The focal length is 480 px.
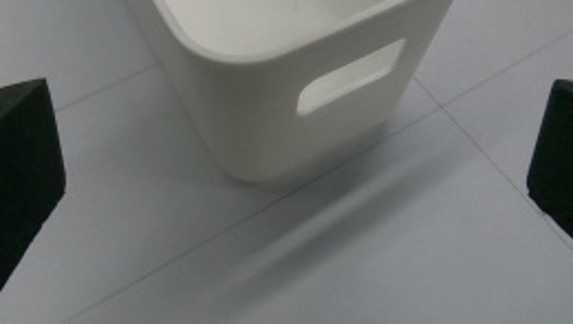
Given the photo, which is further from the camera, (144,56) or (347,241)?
(144,56)

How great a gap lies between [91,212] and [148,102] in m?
0.058

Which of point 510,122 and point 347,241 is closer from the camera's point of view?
point 347,241

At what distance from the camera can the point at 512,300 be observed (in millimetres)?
187

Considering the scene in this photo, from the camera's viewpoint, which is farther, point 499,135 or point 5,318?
point 499,135

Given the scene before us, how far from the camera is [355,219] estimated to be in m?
0.201

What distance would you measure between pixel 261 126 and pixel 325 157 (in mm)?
65

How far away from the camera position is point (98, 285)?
18.7 centimetres

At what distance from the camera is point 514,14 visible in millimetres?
250

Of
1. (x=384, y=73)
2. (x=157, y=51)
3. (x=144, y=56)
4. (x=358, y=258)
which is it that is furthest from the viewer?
(x=144, y=56)

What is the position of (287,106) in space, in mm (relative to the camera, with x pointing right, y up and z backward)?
(0, 17, -149)

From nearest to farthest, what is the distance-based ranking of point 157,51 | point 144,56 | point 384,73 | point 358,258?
point 384,73 < point 358,258 < point 157,51 < point 144,56

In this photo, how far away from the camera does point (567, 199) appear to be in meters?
0.078

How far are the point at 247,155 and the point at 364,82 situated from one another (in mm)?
49

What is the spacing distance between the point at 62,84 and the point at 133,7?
0.052 m

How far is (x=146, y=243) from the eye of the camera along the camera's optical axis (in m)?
0.195

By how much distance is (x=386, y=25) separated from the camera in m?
0.135

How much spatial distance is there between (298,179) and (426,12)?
91mm

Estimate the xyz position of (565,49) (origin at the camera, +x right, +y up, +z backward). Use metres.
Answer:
(0.139, 0.056, -0.241)

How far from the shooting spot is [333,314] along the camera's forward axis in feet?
0.604

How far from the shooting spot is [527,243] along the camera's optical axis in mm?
197

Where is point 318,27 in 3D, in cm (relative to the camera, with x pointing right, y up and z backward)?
(1.6, 6.9, -24.2)

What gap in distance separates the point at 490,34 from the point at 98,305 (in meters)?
0.222
